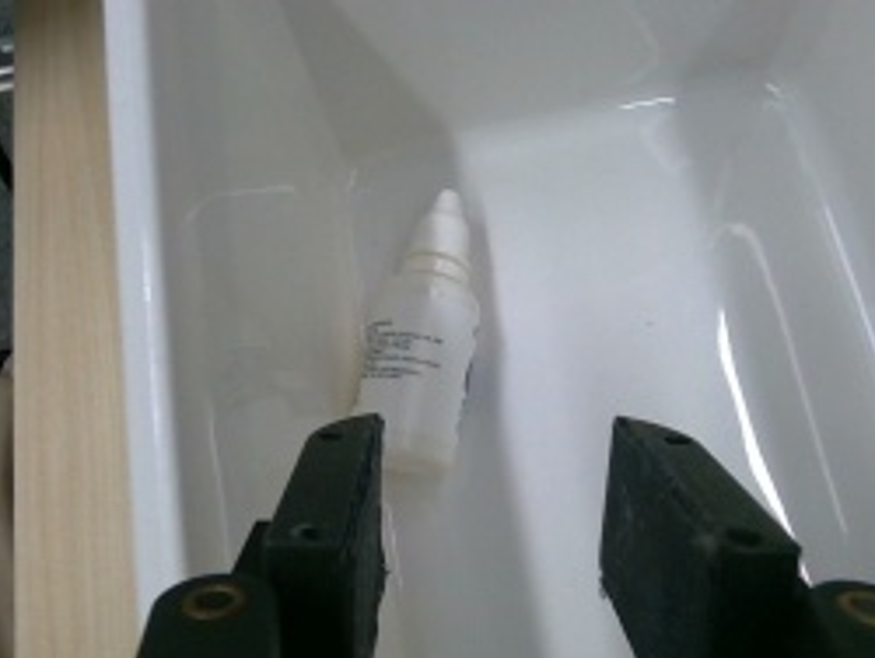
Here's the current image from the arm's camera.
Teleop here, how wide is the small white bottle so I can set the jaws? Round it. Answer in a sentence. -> The breadth of the small white bottle is about 3 cm.
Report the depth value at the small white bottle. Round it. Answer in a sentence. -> Seen from the camera, the small white bottle lies at a depth of 21 cm.
